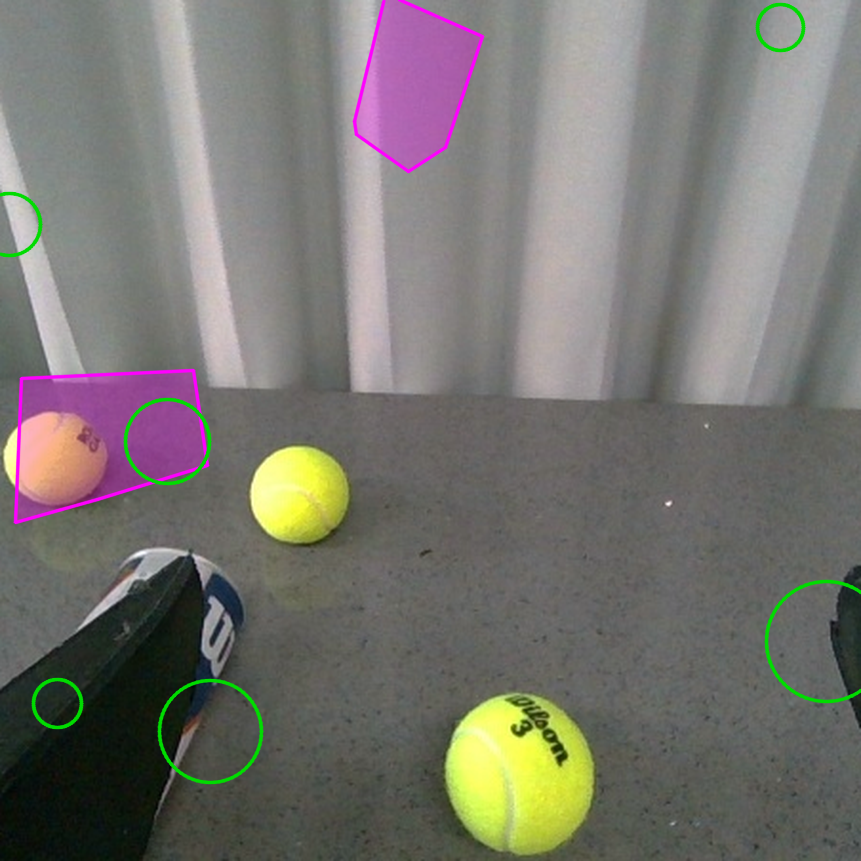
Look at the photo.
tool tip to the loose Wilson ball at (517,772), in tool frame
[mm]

right: 23, down: 227, forward: 128

